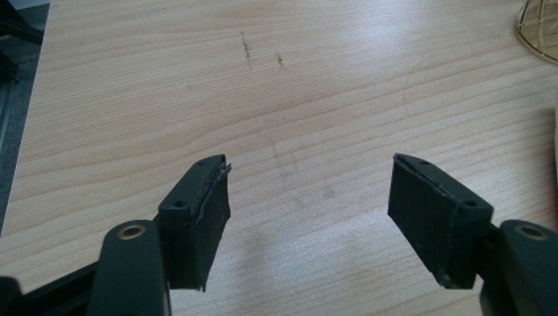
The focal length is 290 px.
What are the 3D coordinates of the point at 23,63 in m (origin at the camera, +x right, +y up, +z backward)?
(-1.012, 0.371, -1.123)

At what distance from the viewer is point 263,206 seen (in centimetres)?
14.4

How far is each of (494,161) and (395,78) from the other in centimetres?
7.3

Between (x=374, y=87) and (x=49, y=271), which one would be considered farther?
(x=374, y=87)

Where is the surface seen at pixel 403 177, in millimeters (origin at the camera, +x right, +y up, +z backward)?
(40, -6, -92)

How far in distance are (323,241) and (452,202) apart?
0.073m

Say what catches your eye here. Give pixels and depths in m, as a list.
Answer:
- amber cup (540, 30): 0.178 m

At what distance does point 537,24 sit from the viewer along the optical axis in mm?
180

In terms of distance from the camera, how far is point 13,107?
3.342 ft

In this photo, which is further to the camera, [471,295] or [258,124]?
[258,124]

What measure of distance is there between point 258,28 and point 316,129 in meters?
0.099

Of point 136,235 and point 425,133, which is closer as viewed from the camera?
point 136,235

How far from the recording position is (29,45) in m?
1.175

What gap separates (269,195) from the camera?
14.6 centimetres

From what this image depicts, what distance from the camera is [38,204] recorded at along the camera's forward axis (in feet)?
0.493

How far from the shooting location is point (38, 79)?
0.197 meters

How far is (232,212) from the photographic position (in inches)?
5.63

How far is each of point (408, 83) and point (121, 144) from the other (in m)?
0.179
